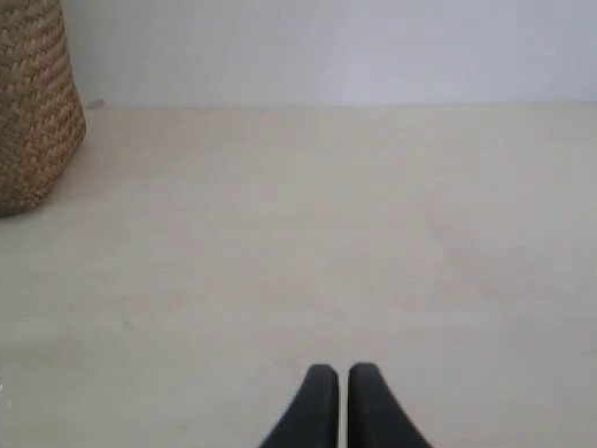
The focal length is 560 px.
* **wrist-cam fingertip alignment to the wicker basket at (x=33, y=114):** 24.1 cm left / 1.8 cm up
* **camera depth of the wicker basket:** 44.5 cm
